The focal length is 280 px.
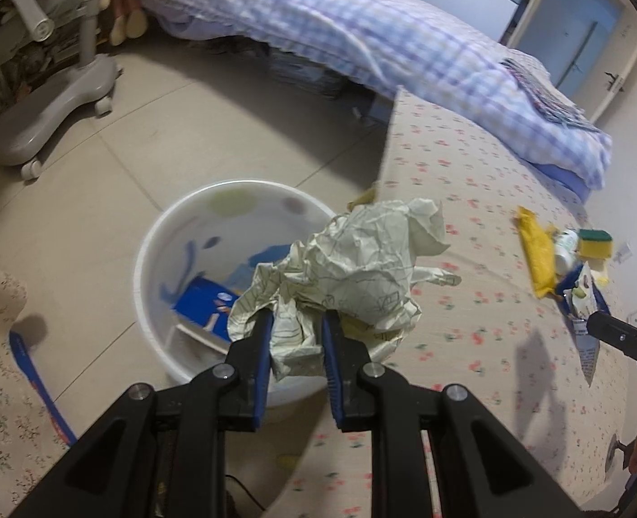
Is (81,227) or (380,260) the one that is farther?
(81,227)

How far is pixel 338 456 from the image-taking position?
0.15 metres

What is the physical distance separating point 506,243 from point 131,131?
2.907ft

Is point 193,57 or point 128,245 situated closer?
point 128,245

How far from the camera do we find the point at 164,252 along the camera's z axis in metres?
0.21

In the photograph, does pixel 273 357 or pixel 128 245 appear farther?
pixel 128 245

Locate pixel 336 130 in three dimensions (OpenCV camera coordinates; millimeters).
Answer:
(60, -389, 780)

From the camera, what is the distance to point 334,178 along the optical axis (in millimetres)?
684

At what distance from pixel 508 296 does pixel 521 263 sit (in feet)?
0.21

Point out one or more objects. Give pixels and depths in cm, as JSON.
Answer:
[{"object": "blue carton", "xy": [205, 305], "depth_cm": 28.1}, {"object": "white waste bin", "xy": [151, 254], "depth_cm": 18.5}, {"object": "checked quilt", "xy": [376, 42], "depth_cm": 43.6}, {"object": "crumpled pale paper wrapper", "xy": [348, 277], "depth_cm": 9.7}]

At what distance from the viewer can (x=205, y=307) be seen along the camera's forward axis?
27.9 cm

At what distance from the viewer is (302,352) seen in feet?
0.34

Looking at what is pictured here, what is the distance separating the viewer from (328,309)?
10.7cm

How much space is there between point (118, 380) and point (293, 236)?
40.6 centimetres

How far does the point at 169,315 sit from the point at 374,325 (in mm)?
209

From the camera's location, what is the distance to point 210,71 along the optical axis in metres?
0.80

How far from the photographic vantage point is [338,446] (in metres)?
0.16

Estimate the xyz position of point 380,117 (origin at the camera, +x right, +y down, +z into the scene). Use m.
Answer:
(0.222, -0.480, 0.849)
